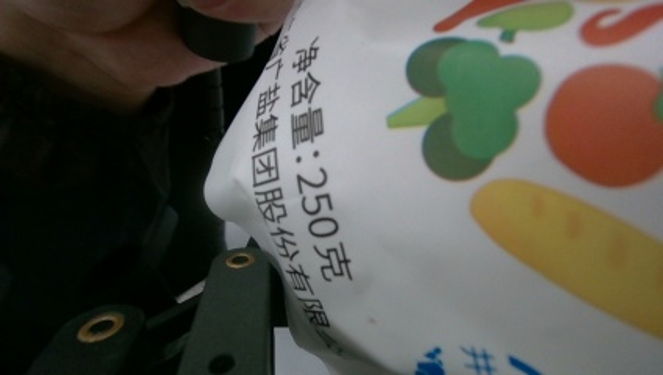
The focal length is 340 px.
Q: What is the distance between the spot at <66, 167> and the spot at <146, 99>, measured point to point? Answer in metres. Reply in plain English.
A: They're about 0.048 metres apart.
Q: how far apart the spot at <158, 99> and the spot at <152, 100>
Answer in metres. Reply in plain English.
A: I'd say 0.004 metres.
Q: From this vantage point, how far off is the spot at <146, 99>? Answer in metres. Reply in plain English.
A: It's 0.164 metres away.
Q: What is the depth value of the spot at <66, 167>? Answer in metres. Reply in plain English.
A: Looks like 0.156 metres.
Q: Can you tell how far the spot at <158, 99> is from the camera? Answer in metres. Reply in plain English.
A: Roughly 0.173 metres from the viewpoint.
